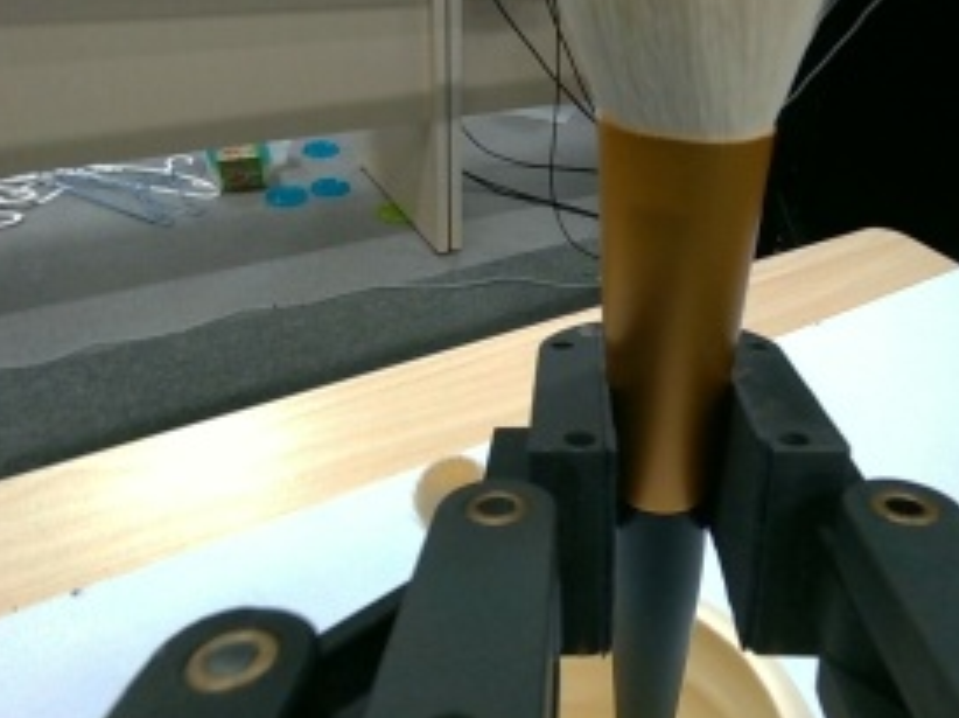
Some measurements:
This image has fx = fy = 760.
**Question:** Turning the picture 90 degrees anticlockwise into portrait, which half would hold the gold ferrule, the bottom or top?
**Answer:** top

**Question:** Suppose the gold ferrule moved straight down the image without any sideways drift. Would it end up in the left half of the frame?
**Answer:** no

